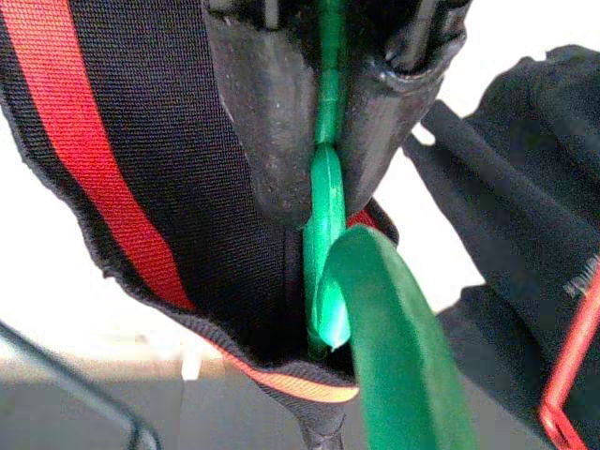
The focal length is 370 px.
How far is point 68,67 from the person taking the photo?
0.291ft

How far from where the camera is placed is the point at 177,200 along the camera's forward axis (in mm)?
97

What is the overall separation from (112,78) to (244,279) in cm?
6.1

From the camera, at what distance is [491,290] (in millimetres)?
437

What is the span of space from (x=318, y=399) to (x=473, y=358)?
0.36 m

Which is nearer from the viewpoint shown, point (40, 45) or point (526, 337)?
point (40, 45)

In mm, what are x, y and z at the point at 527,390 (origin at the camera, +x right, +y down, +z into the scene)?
(206, 148, 334)

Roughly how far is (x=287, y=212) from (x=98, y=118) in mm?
54

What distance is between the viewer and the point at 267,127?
58 millimetres

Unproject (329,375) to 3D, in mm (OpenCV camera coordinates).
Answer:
(6, 32, 81)

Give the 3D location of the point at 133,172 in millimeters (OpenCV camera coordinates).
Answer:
(-42, -14, 93)

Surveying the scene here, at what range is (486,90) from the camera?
57.3 cm

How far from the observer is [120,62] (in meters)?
0.09

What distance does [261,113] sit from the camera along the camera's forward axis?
57 millimetres

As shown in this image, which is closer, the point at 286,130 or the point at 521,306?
the point at 286,130

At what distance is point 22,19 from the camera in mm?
86

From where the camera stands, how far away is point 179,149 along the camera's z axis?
9.7 centimetres

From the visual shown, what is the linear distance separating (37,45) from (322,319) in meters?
0.09

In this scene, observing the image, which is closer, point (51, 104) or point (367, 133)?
point (367, 133)

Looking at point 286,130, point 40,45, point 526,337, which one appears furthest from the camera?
point 526,337

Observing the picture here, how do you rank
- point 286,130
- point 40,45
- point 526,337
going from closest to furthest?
1. point 286,130
2. point 40,45
3. point 526,337

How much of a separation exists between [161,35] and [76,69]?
22mm
